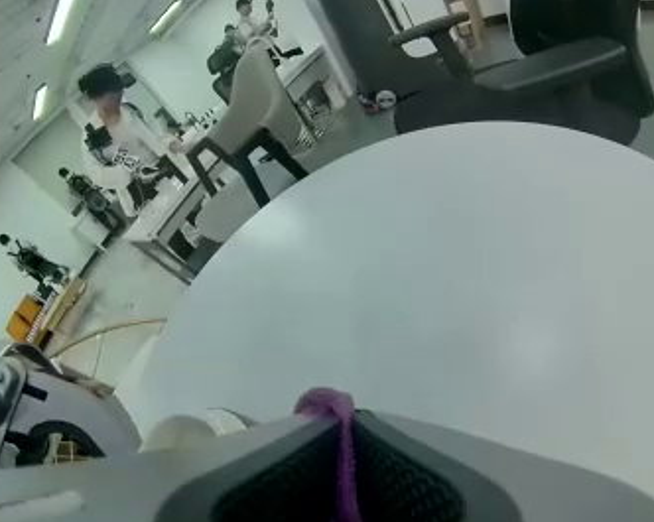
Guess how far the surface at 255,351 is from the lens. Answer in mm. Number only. 229
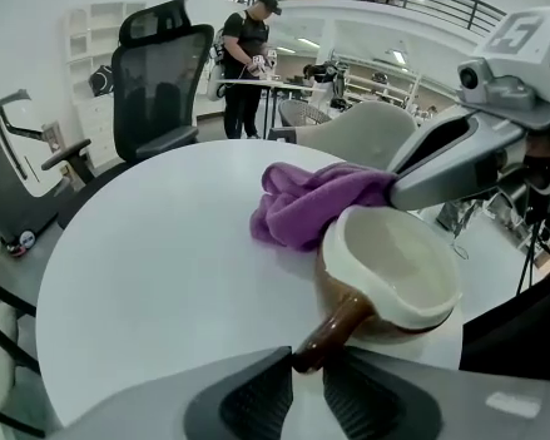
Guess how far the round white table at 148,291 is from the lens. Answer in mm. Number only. 148
